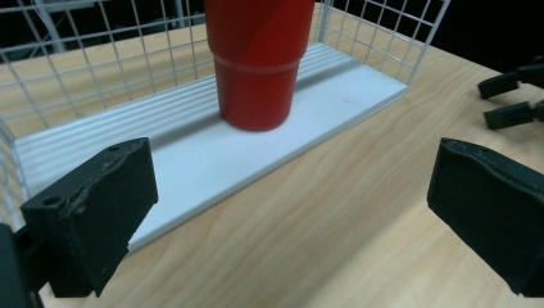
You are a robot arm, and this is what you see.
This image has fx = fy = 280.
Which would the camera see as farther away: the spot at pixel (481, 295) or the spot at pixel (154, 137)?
spot at pixel (154, 137)
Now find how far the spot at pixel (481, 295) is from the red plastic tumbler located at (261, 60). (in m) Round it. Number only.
0.23
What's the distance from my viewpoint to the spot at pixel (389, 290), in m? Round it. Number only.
0.19
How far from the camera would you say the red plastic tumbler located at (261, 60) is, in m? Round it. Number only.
0.22
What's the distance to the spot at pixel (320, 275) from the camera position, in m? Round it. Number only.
0.19
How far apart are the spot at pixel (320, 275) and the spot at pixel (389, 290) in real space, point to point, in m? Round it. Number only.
0.05
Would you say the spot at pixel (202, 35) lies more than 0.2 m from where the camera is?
Yes
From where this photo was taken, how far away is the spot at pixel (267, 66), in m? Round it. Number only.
0.22
